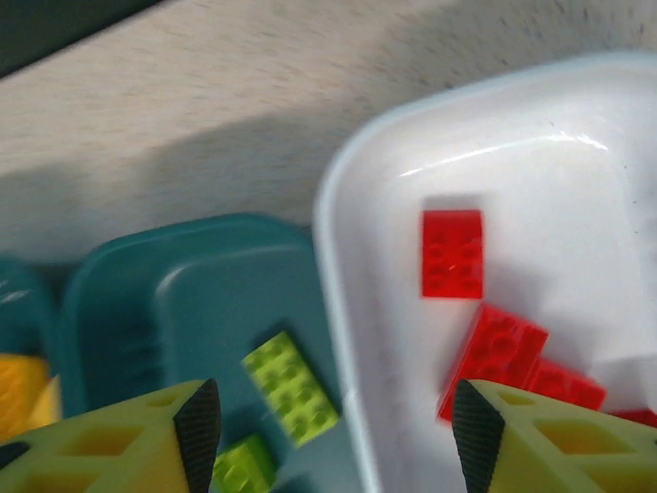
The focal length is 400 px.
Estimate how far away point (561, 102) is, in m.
0.17
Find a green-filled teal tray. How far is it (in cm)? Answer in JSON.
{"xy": [167, 307], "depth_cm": 27.9}
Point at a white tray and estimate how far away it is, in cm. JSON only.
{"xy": [546, 148], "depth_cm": 21.0}
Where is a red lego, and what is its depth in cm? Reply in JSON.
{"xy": [453, 233], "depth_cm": 20.9}
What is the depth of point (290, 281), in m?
0.25
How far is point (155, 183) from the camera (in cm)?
28.4
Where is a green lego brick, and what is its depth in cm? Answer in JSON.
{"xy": [295, 395], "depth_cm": 24.4}
